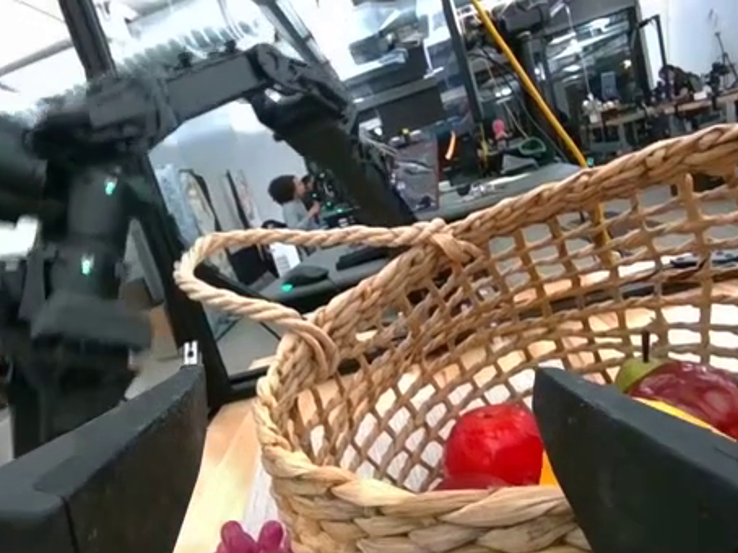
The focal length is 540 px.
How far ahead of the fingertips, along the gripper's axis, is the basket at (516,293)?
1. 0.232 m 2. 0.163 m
1.
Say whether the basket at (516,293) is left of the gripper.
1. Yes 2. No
2.
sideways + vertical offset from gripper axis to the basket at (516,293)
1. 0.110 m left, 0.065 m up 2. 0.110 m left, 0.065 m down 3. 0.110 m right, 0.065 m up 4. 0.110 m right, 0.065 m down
4.
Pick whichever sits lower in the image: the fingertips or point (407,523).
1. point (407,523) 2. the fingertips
1.
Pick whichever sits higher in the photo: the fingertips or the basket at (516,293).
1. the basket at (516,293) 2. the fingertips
1.
